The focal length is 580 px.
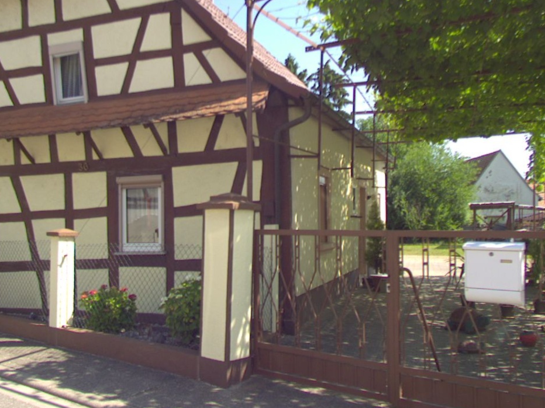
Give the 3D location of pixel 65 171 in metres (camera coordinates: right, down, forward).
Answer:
(-3.16, -0.49, 8.60)

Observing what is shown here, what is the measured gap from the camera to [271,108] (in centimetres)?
754

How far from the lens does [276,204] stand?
25.1 ft

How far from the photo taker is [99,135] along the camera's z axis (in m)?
8.03

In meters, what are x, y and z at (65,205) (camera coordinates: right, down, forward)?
(-3.16, 0.01, 8.59)

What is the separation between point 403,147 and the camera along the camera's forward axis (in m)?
17.5

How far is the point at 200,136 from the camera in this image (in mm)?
7992

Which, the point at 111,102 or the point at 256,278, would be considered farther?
the point at 111,102

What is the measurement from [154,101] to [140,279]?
2468 millimetres

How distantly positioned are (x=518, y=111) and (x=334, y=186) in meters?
4.49

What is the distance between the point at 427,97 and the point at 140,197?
5.64 m

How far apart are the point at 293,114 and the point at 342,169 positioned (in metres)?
3.52

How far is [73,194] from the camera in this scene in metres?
8.52

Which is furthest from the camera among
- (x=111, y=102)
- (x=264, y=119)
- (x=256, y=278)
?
(x=111, y=102)

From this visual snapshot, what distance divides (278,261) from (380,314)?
196 inches

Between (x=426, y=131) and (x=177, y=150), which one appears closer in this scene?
(x=177, y=150)

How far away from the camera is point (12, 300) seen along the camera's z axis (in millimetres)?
8802

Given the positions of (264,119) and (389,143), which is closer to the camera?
(264,119)

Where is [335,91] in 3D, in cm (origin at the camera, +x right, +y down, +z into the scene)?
(108, -191, 1037)

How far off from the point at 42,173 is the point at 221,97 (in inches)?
126

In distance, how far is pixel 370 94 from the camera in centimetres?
1088

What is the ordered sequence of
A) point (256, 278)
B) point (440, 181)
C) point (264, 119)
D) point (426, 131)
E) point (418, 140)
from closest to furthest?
1. point (256, 278)
2. point (264, 119)
3. point (426, 131)
4. point (418, 140)
5. point (440, 181)

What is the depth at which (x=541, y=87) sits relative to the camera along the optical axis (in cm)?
1020
